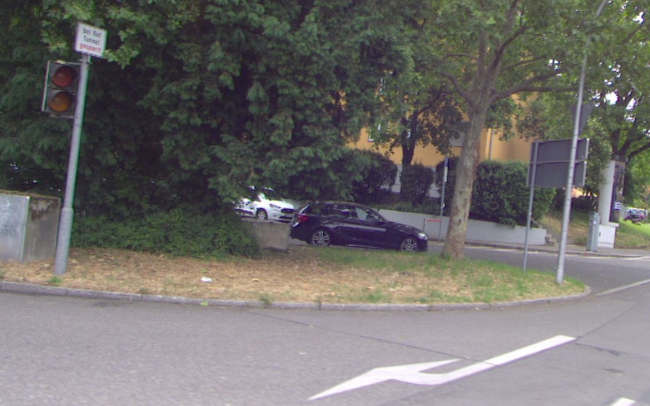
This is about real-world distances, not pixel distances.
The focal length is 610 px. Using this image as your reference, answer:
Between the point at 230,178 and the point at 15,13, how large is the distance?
182 inches

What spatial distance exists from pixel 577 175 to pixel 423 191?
16155 millimetres

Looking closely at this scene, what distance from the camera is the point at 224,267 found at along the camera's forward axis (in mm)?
11389

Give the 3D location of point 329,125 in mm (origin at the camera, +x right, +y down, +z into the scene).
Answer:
(114, -1312, 10898)

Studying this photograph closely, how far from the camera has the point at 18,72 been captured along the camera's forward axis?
439 inches

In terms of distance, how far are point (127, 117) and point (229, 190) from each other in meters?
2.83

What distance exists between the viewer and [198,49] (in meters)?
10.5

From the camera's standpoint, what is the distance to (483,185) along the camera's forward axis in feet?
89.4

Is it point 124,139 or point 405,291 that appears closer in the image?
point 405,291

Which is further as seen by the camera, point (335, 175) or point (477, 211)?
point (477, 211)

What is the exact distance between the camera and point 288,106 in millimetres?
10527

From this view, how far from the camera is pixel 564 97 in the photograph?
19.6 m

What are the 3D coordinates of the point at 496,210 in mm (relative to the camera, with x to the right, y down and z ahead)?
(7926, 354, 27417)

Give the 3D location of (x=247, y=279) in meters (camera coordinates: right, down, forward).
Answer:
(-1.27, 1.25, 10.73)

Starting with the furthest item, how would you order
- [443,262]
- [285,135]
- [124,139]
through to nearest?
1. [443,262]
2. [124,139]
3. [285,135]

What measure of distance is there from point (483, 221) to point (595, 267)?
8708 millimetres

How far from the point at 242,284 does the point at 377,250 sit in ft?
26.1

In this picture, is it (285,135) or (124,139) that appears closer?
(285,135)

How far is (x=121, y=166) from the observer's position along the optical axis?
511 inches

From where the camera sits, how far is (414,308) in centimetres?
986

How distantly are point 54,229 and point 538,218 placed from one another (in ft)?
73.2

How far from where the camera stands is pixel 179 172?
38.8ft

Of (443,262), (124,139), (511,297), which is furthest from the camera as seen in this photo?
(443,262)
